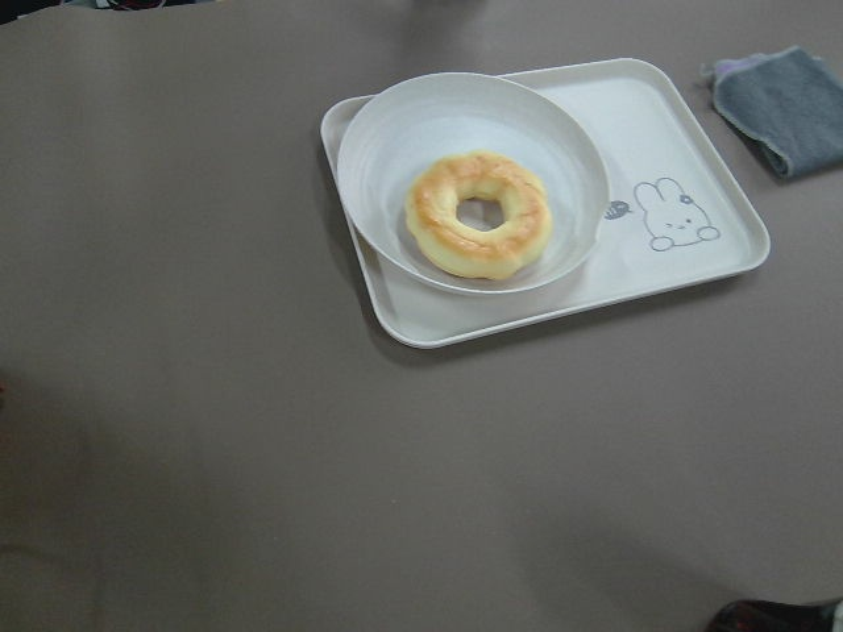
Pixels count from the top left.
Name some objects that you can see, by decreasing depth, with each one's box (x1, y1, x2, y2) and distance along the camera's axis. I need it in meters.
- gray cloth: [713, 47, 843, 178]; 0.535 m
- white plate: [337, 72, 609, 295]; 0.484 m
- white tray: [321, 59, 769, 348]; 0.476 m
- yellow donut: [404, 150, 552, 279]; 0.422 m

